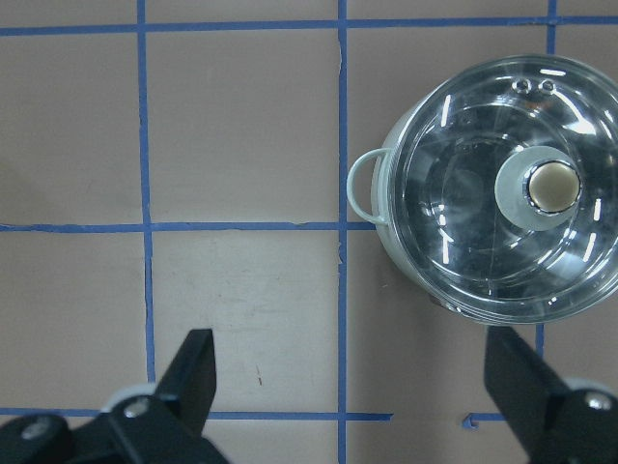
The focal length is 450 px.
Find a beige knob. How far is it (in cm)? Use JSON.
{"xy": [554, 181], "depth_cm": 33.5}
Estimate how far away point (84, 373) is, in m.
0.55
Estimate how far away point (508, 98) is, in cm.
40.7
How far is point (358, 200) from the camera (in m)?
0.53
